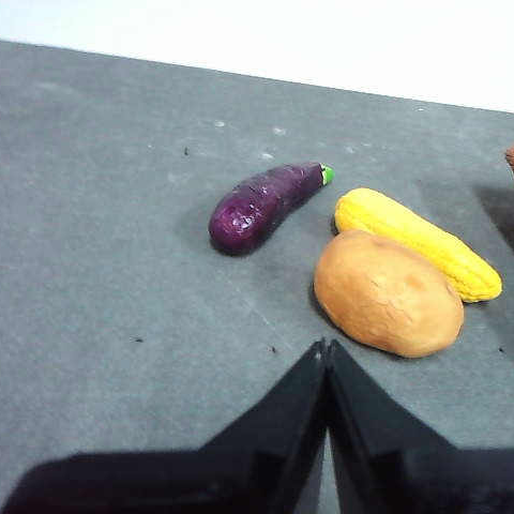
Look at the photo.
Prompt: To nudge the purple eggplant with the gripper, which way should the gripper head, right or left, from the camera's view?
Response: Left

Prompt: Is the purple eggplant in the direction the gripper goes when it moves left in the camera image?
Response: Yes

